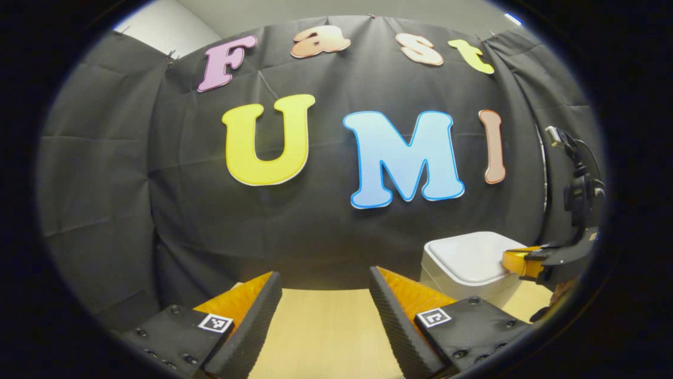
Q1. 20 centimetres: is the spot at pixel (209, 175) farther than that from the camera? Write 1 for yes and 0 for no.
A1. 1

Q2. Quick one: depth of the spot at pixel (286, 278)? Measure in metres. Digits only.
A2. 0.602

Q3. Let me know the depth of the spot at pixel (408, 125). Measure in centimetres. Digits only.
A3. 55.0

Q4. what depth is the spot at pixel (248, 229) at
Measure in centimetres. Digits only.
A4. 59.3

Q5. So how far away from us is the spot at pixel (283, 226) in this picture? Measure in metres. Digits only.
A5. 0.594

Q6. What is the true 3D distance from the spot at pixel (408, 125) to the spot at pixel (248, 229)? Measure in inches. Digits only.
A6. 25.8

